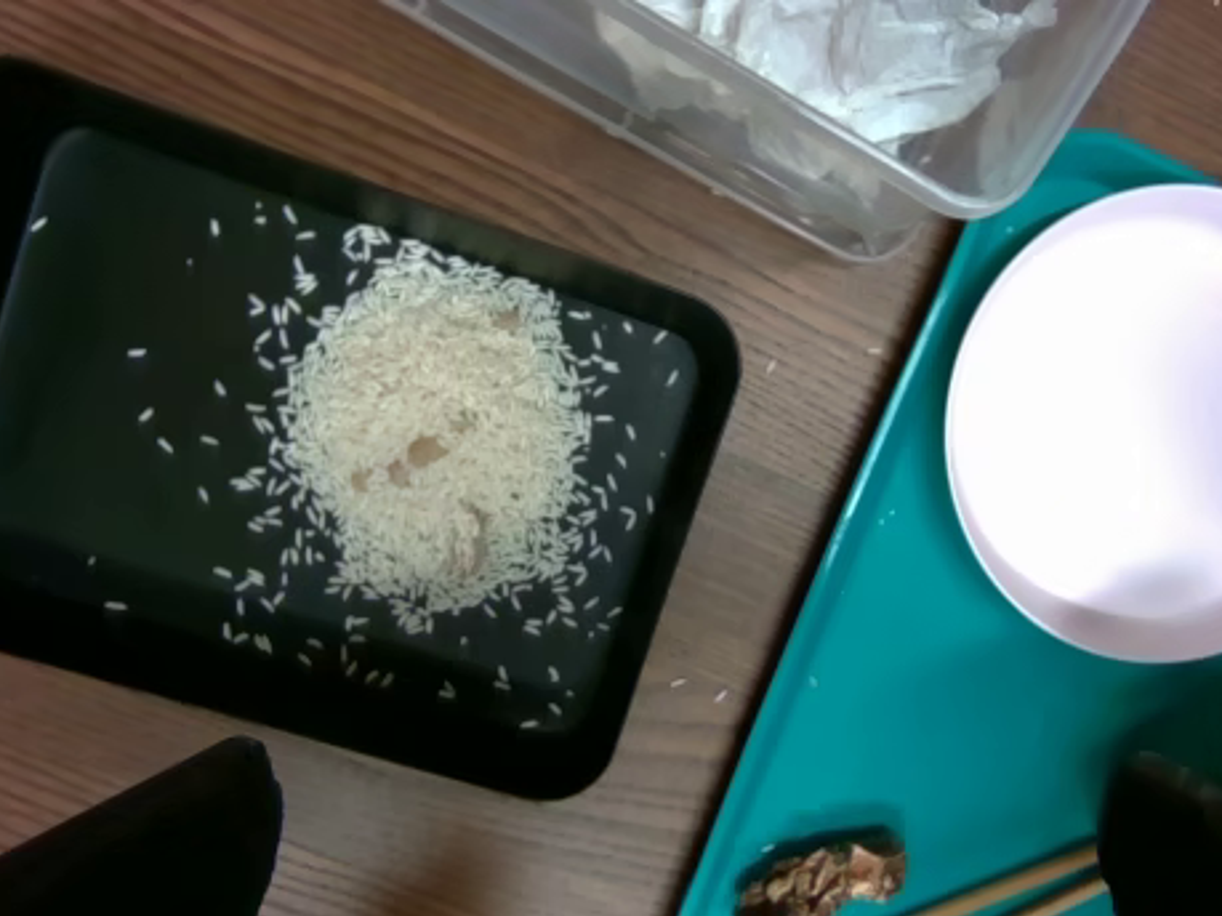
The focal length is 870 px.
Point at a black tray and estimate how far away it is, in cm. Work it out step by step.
Pixel: (14, 541)
Opposite edges: (200, 705), (353, 181)
Size in pixels = √((353 − 200)² + (705 − 181)²) = 546 px
Actual size ≈ 20.2 cm
Distance from the camera = focal length × actual size ÷ size in pixels = 870 × 20.2 ÷ 546 = 32.2 cm
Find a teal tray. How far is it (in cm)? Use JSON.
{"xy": [943, 730], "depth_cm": 35.8}
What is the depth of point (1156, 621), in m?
0.356
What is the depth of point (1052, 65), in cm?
26.0
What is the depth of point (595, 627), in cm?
34.0
